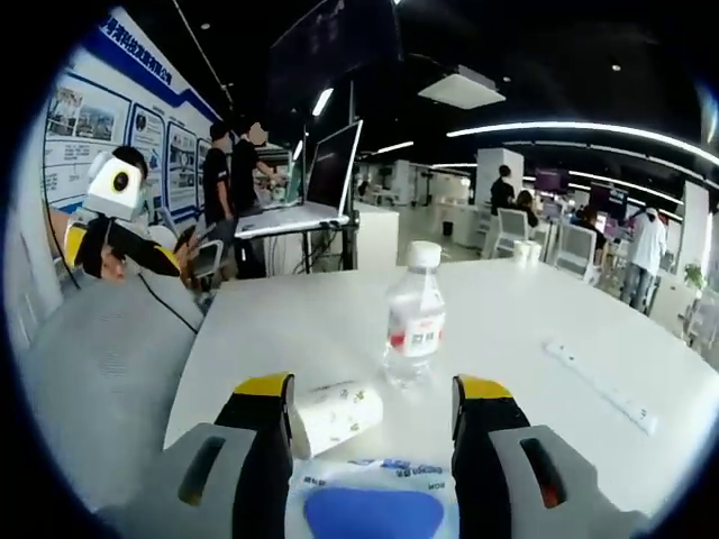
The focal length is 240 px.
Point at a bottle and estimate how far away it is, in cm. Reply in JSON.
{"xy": [416, 328], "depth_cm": 22.5}
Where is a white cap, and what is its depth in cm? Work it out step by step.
Location: (425, 253)
Edge pixels: (408, 253), (440, 255)
Size in the image = sqrt((440 - 408)**2 + (255 - 253)**2) = 32 px
Actual size ~ 3.1 cm
Distance from the camera = focal length * actual size / size in the image = 240 * 3.1 / 32 = 23.2 cm
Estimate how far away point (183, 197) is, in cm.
216.6
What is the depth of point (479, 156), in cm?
473.2
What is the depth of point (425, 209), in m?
5.018
